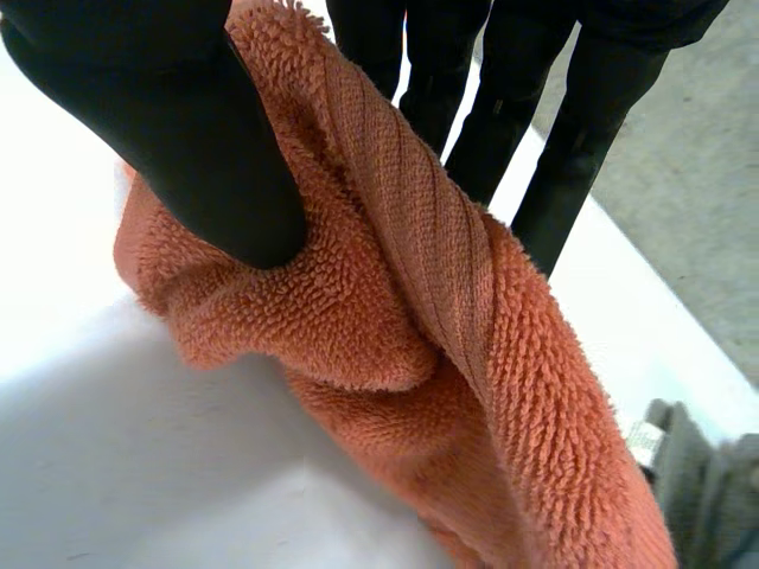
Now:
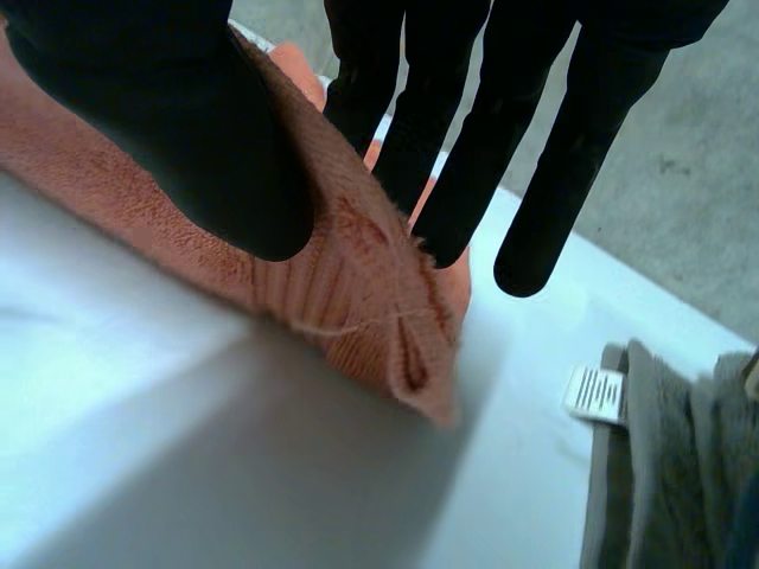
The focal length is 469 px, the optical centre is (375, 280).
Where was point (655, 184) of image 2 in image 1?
[742, 257]
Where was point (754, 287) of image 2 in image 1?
out of view
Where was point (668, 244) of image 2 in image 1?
[732, 312]
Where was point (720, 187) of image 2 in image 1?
out of view
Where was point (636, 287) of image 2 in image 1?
[688, 342]
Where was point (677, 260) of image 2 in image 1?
[736, 328]
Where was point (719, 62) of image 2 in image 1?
out of view
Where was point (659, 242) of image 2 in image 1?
[725, 308]
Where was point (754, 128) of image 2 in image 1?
out of view
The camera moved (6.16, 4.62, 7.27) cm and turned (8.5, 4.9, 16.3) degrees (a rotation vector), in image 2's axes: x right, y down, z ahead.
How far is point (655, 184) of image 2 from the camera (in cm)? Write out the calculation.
In image 1: (742, 257)
Lens distortion: small
Corrected for the turn = (742, 257) rotated by (-8.5, -4.9, -16.3) degrees = (668, 235)
Parallax in y = 235 − 184 = 51 px
Pixels from centre = 235 − 280 = -45 px
Depth = (focal length × move down − pixels from centre × move ahead) ÷ parallax = (469 × 4.62 − (-45) × 7.27) ÷ 51 = (2166.78 − (-327.15)) ÷ 51 = 2493.93 ÷ 51 = 48.9 cm
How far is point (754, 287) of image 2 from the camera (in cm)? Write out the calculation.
In image 1: out of view, so can't triangulate
Estimated depth ≈ 48.9 cm
